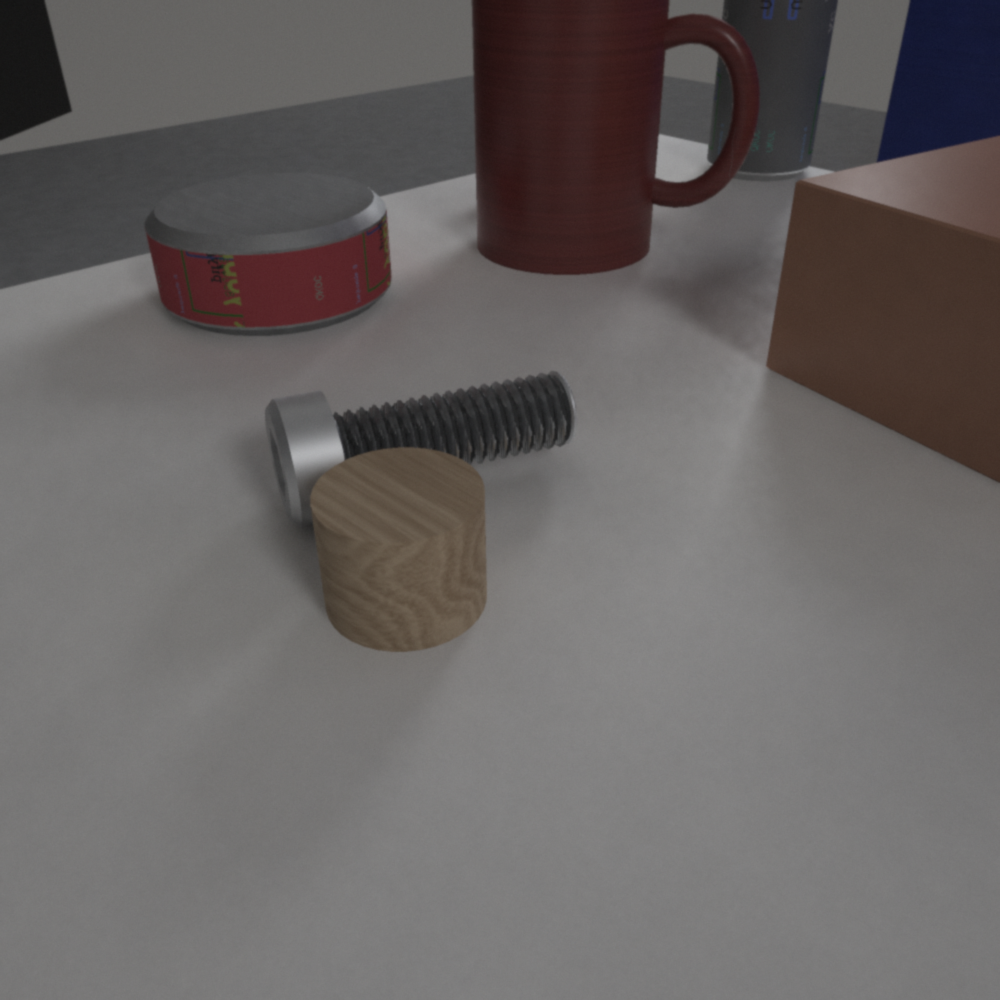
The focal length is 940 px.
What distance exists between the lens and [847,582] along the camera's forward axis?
0.687 ft

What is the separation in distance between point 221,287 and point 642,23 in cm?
17.2

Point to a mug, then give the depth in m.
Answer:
(587, 128), 0.340 m

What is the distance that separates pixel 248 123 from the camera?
15.209ft

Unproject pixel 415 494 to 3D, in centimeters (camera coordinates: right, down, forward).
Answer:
(-1.7, -0.1, 19.1)

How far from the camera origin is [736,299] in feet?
1.142

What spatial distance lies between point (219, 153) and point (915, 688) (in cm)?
445.4

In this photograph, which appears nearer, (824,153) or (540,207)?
(540,207)

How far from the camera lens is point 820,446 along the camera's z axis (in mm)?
259

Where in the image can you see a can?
[270,252]

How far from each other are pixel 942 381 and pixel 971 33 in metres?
0.609

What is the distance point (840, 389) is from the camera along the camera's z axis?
0.276 m

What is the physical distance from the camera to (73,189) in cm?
368.6

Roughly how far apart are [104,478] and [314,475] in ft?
0.239

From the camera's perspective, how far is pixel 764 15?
43.6 cm

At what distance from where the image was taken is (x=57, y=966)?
0.137m

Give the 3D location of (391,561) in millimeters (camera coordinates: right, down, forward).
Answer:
(-21, 12, 179)

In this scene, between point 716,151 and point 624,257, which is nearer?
point 624,257

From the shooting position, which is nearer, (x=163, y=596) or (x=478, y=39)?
(x=163, y=596)
